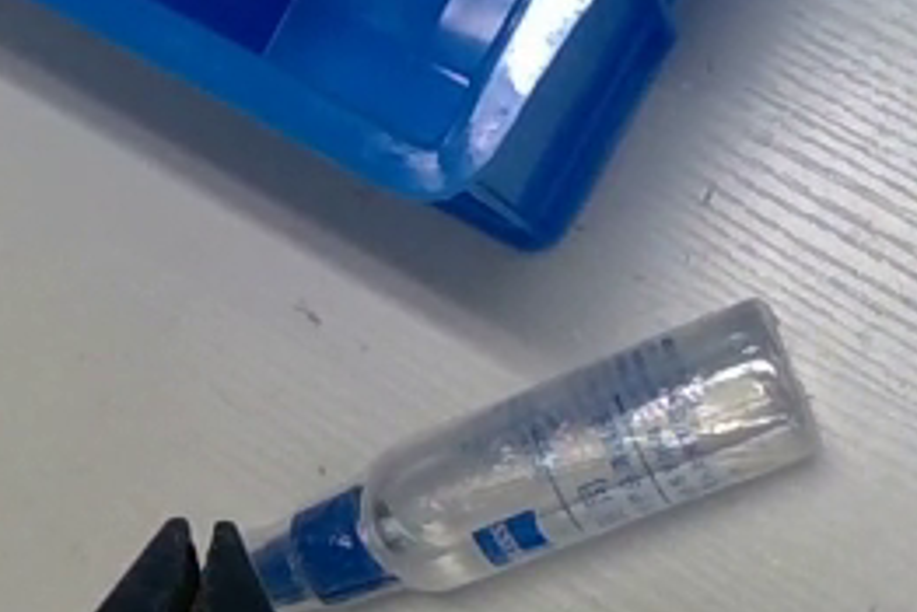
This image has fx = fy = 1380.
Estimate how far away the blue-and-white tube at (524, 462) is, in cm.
27.9
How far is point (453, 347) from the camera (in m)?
0.309
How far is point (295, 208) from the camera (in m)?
0.326
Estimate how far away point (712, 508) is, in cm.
28.4
